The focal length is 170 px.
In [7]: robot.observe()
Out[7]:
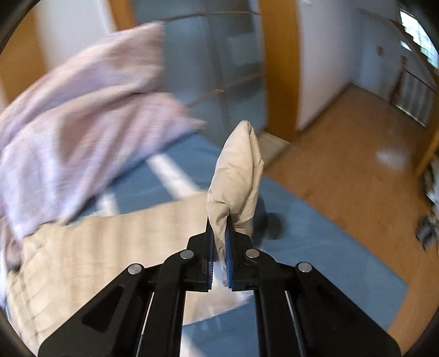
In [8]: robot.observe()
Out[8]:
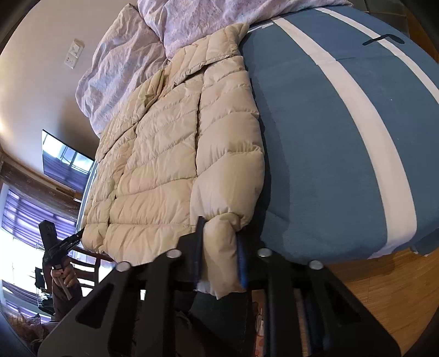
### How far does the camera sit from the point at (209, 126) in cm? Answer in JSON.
{"result_cm": 16.2}

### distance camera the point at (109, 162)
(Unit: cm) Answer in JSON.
{"result_cm": 33.7}

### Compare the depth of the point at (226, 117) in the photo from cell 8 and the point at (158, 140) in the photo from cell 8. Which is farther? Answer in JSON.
{"result": "point at (158, 140) in the photo from cell 8"}

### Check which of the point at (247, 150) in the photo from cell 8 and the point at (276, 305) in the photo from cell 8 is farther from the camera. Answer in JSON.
{"result": "point at (247, 150) in the photo from cell 8"}

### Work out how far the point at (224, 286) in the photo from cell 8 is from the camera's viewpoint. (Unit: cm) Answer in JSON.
{"result_cm": 7.9}

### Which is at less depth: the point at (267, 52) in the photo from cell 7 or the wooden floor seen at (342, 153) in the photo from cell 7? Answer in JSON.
{"result": "point at (267, 52) in the photo from cell 7"}

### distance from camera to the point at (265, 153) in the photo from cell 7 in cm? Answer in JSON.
{"result_cm": 141.4}

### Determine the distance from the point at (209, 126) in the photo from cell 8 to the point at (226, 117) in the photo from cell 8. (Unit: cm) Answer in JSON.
{"result_cm": 2.4}

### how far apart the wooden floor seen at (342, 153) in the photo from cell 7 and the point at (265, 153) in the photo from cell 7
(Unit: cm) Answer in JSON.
{"result_cm": 76.1}

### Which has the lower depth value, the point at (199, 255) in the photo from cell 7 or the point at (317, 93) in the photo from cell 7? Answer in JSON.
{"result": "point at (199, 255) in the photo from cell 7"}

